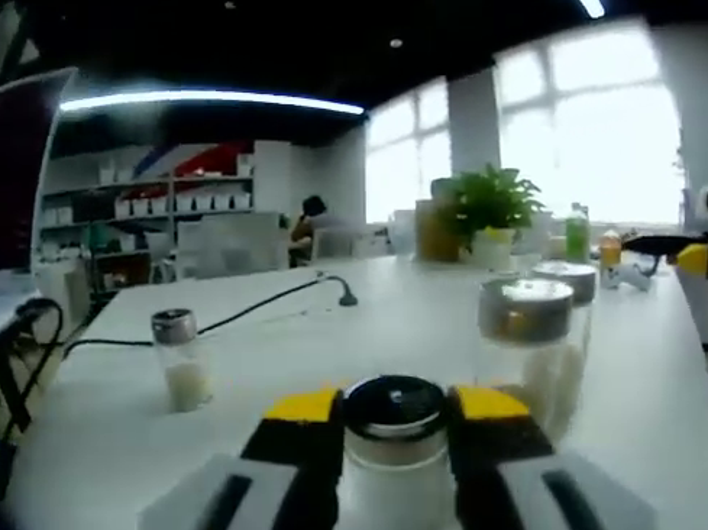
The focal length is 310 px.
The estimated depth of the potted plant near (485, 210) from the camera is three feet.
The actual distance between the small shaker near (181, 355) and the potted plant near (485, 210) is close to three feet.
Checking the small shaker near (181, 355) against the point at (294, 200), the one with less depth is the small shaker near (181, 355).
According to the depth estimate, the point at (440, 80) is ten feet from the camera.
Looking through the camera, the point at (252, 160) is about sixteen feet away.
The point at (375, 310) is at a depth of two feet.
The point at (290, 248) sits ten feet from the camera.
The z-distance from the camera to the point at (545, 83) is seven feet.
